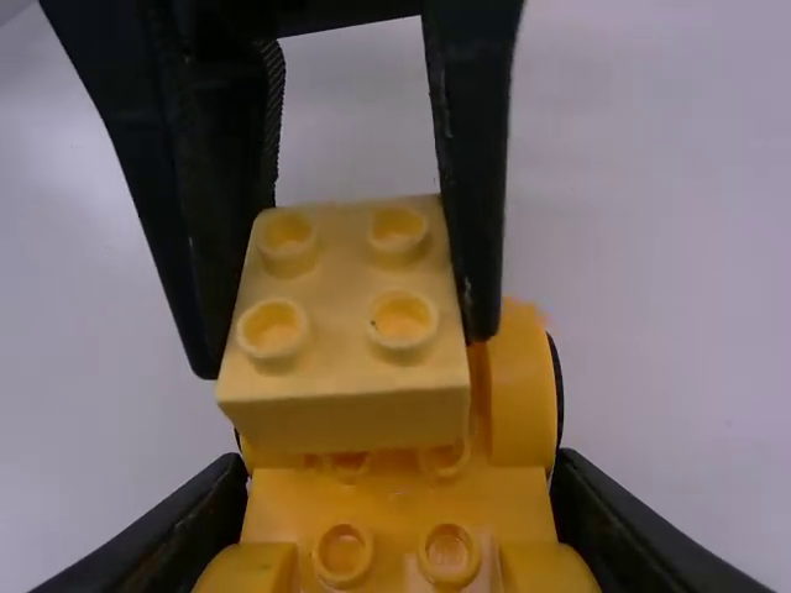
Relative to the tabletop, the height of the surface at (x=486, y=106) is 7 centimeters.
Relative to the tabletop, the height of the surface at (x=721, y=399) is 0 centimeters.
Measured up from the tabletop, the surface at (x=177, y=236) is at 6 centimeters.
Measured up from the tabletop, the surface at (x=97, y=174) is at 0 centimeters.
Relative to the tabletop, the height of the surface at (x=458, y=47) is 8 centimeters.
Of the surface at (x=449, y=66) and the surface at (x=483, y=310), the surface at (x=483, y=310) is lower.
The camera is 10 centimeters above the tabletop.
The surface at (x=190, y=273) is 6 centimeters above the tabletop.
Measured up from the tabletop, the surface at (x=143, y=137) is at 7 centimeters.
